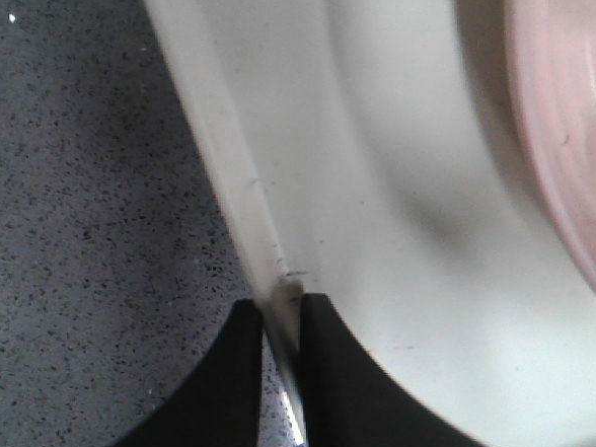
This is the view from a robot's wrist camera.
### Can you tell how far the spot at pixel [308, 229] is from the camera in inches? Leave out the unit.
6

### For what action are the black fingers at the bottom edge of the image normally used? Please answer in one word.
Gripping

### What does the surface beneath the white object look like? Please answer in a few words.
Dark with light speckles

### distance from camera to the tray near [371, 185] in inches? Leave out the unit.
6

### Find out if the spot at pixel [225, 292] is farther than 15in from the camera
no

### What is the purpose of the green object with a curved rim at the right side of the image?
The object with a curved rim at the right side is pink, not green, and its purpose is not clear.

